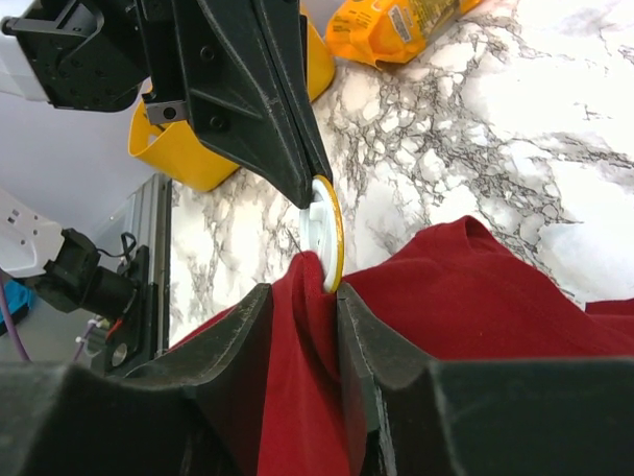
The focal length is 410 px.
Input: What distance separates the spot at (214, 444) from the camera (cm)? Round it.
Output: The camera is 7 centimeters from the spot at (214, 444).
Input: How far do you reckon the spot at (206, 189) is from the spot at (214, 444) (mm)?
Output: It comes to 574 millimeters.
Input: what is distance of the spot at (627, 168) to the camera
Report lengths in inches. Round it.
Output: Estimated at 11 inches.
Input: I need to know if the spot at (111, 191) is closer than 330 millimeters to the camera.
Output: no
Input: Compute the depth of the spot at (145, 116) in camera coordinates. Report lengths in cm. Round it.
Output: 65 centimeters, roughly.
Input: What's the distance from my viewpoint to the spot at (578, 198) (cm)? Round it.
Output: I'd say 28 centimeters.
